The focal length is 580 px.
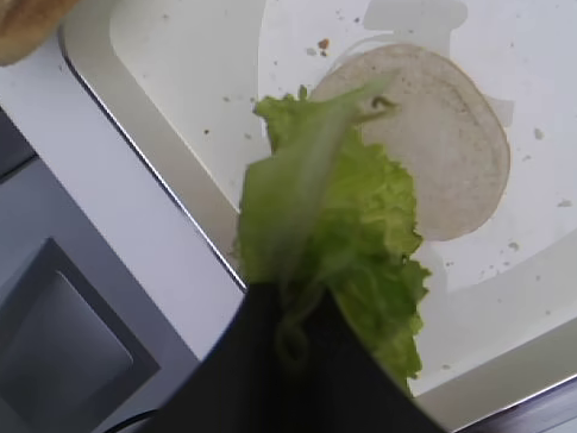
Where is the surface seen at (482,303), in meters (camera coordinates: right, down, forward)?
(0.088, 0.040, 0.269)

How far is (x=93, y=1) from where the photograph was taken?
0.827 ft

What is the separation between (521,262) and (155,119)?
17.7 centimetres

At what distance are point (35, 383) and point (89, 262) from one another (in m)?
0.114

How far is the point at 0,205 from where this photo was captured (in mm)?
505

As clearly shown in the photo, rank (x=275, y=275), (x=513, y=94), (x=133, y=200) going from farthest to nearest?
(x=133, y=200) → (x=513, y=94) → (x=275, y=275)

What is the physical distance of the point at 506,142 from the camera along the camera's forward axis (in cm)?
23.1

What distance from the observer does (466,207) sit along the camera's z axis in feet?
0.792

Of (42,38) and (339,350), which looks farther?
(42,38)

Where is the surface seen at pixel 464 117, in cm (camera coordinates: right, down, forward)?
(7.0, -4.0, 23.0)

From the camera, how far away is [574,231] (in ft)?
0.818

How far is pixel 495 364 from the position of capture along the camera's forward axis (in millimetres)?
275

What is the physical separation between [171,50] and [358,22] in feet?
0.280

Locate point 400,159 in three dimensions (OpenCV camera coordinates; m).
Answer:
(0.047, -0.024, 0.241)

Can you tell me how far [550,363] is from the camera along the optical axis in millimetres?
258

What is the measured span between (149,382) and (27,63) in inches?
12.74

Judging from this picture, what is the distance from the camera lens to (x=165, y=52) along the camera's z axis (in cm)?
26.1

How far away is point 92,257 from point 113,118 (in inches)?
12.30

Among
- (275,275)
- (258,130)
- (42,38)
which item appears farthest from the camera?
(258,130)

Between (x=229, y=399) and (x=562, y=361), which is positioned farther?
(x=562, y=361)

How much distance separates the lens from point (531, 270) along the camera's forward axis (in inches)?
10.20

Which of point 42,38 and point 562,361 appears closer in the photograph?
point 42,38

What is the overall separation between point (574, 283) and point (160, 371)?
0.382m
